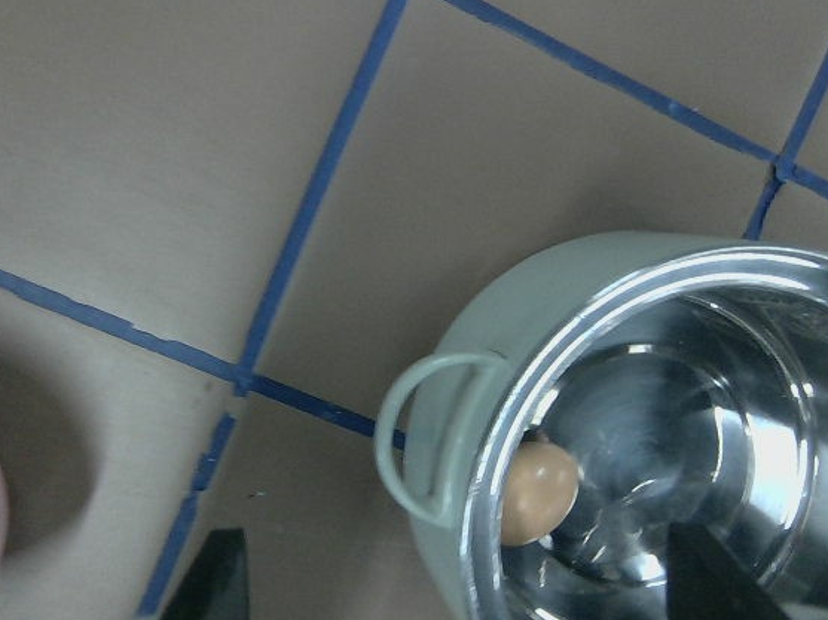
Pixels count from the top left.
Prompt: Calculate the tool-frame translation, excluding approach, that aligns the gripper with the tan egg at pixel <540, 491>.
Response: 5.4 centimetres to the right, then 5.3 centimetres down

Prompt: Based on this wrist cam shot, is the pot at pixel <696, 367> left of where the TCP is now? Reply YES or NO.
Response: NO

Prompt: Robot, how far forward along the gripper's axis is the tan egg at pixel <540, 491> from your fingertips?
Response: 16.1 centimetres

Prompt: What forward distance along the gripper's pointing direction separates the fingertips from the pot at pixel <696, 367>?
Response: 21.1 centimetres

